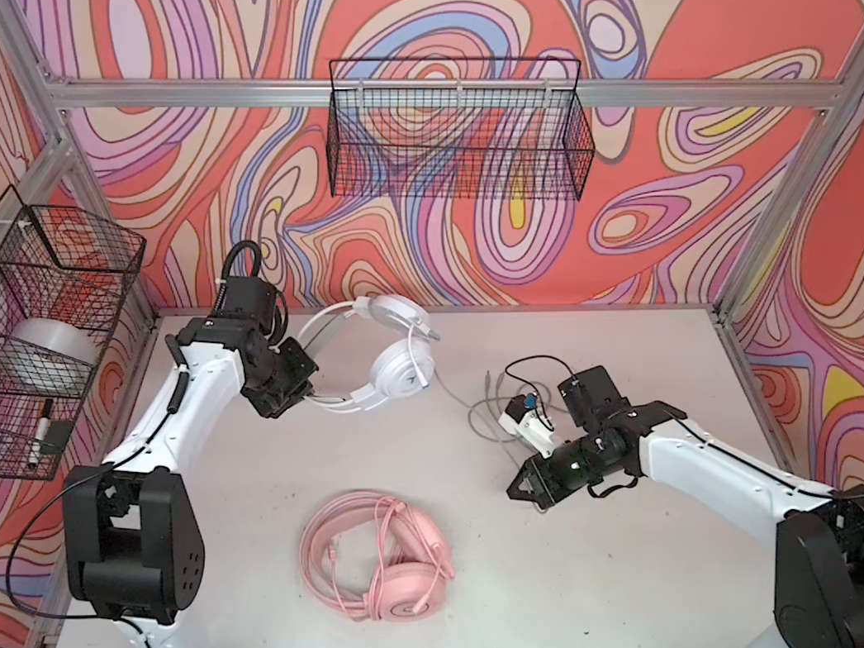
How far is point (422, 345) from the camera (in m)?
0.83
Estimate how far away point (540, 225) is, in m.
1.15
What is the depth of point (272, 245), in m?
1.16
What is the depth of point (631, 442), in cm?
65.3
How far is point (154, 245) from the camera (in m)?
1.15
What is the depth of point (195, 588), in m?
0.53
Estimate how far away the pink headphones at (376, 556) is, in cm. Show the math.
Physical size ≈ 22.2 cm
Edges: (300, 556), (451, 556)
Apparent size = 451 - 300 = 151 px
Focal length ≈ 610 px
Distance from the camera = focal length × physical size / apparent size = 610 × 22.2 / 151 = 89.7 cm
